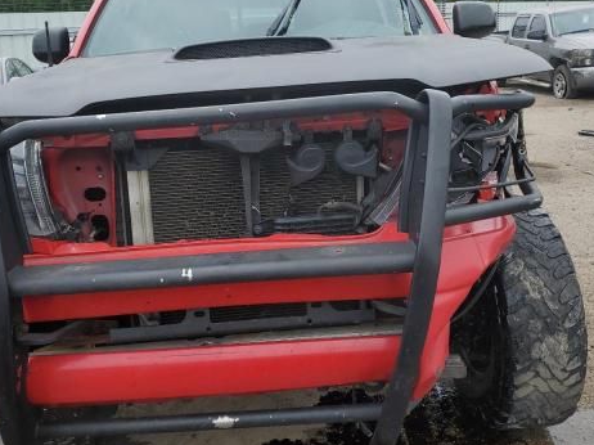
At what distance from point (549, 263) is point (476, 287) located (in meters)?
0.33

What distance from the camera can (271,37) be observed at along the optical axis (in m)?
2.61

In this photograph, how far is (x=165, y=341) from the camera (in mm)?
1829

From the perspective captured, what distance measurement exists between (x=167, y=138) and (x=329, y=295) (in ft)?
2.28

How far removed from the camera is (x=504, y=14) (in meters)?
28.4

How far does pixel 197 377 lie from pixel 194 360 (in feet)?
0.16

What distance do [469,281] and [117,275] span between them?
3.15 ft

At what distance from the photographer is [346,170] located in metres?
1.97

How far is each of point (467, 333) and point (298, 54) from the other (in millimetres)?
1219

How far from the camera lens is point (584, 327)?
2232 mm

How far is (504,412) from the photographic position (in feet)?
7.57

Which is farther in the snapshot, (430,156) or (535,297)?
(535,297)

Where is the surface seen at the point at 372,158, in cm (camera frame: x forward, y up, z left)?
(199, 20, -23)

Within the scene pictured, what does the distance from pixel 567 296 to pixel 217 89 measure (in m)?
1.35

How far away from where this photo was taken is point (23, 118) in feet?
6.12

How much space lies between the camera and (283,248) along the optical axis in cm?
177

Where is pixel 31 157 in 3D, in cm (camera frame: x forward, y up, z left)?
(190, 20, 82)

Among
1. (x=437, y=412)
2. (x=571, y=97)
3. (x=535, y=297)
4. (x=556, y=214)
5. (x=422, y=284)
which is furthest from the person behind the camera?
(x=571, y=97)

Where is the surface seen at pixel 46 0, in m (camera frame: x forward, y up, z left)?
(25.84, 9.38, 10.57)

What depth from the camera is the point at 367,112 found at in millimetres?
1875

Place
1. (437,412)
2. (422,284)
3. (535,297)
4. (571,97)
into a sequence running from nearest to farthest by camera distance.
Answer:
1. (422,284)
2. (535,297)
3. (437,412)
4. (571,97)

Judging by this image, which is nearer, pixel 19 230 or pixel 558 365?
pixel 19 230

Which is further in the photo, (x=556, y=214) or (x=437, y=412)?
(x=556, y=214)
